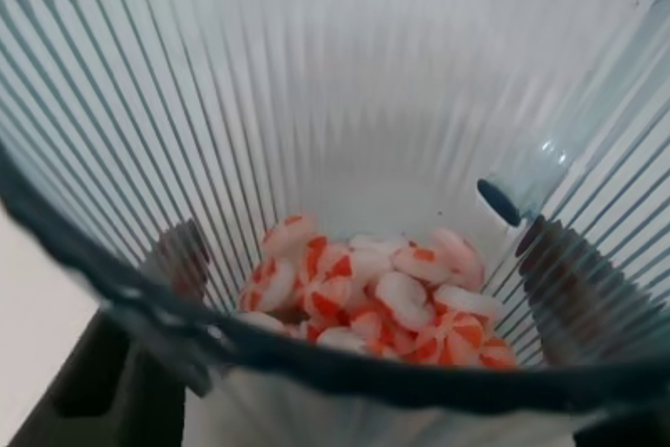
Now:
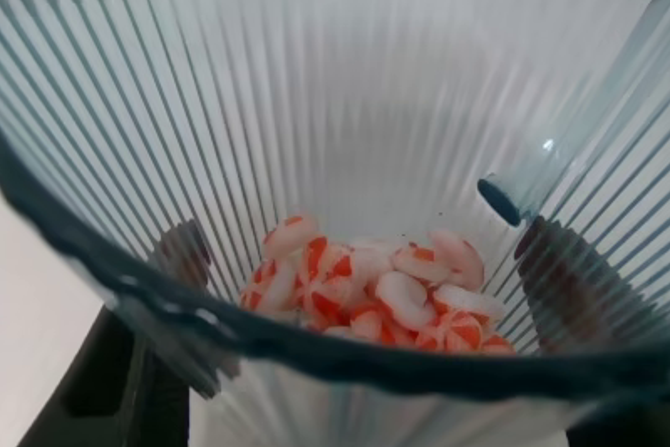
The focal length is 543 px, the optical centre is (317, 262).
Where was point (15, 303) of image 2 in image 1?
out of view
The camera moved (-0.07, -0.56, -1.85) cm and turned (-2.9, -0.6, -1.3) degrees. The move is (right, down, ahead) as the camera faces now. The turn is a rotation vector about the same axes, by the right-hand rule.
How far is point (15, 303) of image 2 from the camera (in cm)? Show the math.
In image 1: out of view, so can't triangulate
Estimated depth ≈ 16.7 cm
